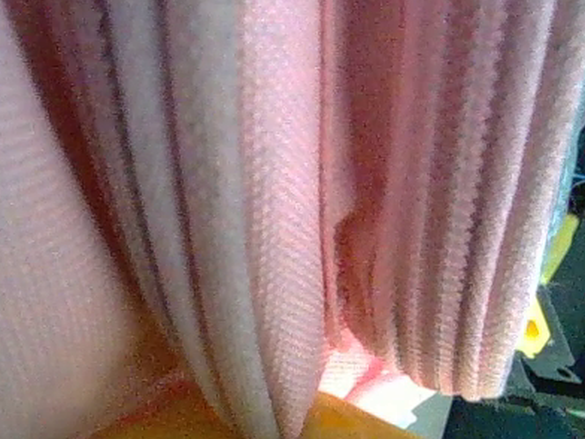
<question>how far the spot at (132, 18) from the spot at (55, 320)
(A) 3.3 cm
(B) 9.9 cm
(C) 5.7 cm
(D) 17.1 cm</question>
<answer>A</answer>
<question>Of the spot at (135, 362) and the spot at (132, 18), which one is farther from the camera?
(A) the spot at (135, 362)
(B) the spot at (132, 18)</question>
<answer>A</answer>
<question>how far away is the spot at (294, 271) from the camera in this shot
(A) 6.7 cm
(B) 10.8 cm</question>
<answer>A</answer>
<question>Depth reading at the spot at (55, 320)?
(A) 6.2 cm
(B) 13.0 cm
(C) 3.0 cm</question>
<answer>A</answer>
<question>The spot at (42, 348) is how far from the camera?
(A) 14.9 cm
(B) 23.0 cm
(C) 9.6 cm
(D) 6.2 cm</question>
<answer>D</answer>
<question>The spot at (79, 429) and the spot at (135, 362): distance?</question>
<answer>1.0 cm</answer>
